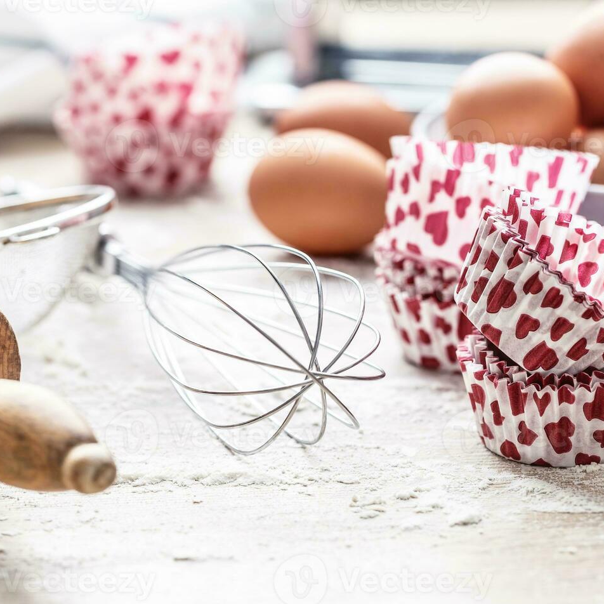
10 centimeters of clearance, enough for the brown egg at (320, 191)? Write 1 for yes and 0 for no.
1
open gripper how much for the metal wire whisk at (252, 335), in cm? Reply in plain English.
The width of the metal wire whisk at (252, 335) is 7.2 centimeters.
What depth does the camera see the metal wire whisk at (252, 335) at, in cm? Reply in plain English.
The camera is separated from the metal wire whisk at (252, 335) by 53.9 centimeters.
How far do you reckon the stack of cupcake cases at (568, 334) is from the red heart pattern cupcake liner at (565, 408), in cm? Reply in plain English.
The real-world distance between the stack of cupcake cases at (568, 334) and the red heart pattern cupcake liner at (565, 408) is approximately 2.5 centimeters.
